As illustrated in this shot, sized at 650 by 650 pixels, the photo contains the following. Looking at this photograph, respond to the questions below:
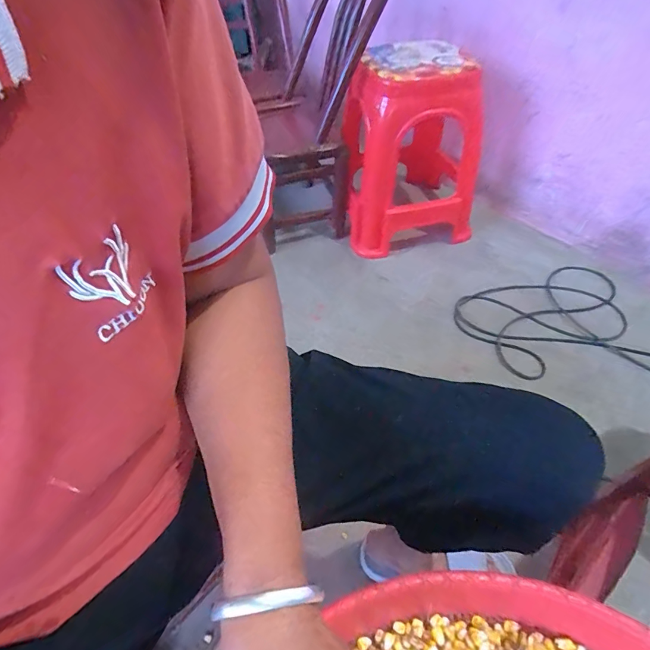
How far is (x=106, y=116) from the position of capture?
149mm

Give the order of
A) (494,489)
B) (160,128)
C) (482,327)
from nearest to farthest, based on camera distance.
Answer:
(160,128)
(494,489)
(482,327)

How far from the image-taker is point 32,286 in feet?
0.489

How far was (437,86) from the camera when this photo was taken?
0.966 m

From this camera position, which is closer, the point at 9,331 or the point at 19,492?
the point at 9,331

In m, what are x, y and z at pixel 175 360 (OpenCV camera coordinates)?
(-0.094, 0.022, 0.248)

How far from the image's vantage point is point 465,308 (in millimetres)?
1072

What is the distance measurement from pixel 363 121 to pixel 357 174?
143mm

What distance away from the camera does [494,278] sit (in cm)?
117.3

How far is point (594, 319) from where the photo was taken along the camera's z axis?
3.369 ft

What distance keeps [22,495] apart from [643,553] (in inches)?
36.04

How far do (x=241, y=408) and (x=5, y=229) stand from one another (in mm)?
152

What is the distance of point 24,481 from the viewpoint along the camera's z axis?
181mm

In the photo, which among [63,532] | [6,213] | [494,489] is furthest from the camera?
[494,489]

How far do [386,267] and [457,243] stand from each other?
0.826 feet

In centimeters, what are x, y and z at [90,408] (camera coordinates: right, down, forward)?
(-11.4, 4.0, 19.2)

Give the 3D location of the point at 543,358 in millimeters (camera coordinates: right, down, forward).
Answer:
(528, 81, 955)

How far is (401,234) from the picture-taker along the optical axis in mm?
1287

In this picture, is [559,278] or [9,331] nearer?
[9,331]

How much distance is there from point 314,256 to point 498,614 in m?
1.038

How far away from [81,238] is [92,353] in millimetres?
54

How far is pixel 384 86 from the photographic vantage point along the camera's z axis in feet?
3.062

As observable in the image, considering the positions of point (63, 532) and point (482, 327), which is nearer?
point (63, 532)
